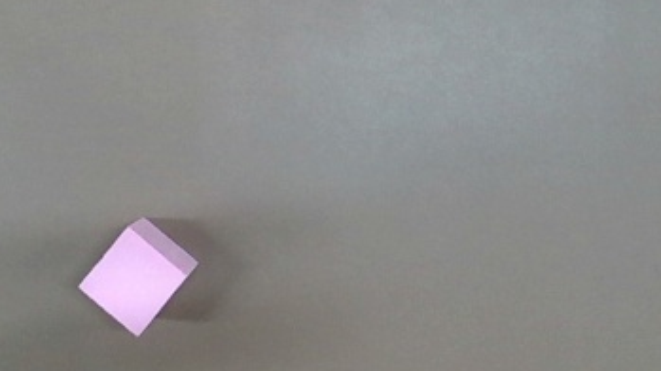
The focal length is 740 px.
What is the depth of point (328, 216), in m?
0.607
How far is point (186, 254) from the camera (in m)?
0.597
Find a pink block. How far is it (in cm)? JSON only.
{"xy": [144, 265], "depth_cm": 54.9}
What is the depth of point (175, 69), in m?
0.602
